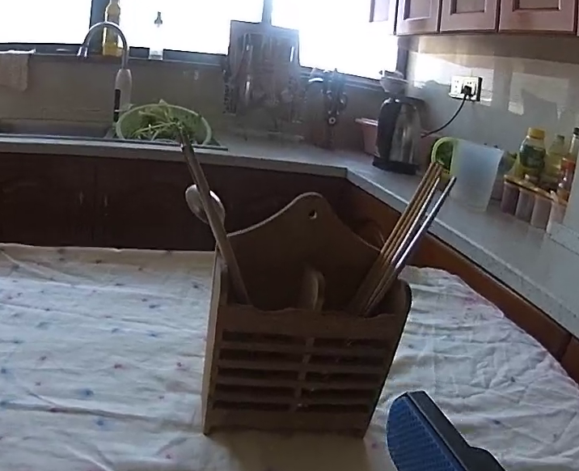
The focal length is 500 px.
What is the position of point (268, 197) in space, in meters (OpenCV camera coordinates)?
(-0.060, -0.110, 1.432)

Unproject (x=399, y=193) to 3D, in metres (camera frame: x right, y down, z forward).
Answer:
(0.281, -0.106, 1.242)

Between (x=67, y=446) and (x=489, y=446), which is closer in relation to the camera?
(x=67, y=446)

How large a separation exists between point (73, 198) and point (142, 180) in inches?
7.83

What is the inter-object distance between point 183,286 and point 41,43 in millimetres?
1617

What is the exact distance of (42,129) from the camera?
5.036 feet

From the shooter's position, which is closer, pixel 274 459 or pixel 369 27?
pixel 274 459

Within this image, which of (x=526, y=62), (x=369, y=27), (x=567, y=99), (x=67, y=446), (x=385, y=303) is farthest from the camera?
(x=369, y=27)

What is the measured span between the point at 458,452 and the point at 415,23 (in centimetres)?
173.0

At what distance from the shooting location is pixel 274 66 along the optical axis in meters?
1.69

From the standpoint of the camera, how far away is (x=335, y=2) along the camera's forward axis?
2.03m

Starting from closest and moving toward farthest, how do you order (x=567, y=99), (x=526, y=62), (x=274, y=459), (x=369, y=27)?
(x=274, y=459)
(x=567, y=99)
(x=526, y=62)
(x=369, y=27)

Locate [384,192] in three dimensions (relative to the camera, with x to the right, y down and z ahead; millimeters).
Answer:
(241, -108, 1239)

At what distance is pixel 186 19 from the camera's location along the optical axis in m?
1.87

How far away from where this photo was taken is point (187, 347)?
19.21 inches

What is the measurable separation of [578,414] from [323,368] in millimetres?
336

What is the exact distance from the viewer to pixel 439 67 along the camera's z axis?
1.95 meters

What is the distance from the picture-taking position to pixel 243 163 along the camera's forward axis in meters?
1.38

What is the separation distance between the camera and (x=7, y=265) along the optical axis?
56.9 centimetres

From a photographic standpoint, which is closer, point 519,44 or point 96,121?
point 519,44

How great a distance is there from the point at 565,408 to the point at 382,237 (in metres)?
0.78

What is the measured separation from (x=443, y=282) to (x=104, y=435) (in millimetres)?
575

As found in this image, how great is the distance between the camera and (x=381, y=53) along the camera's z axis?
2.14 m
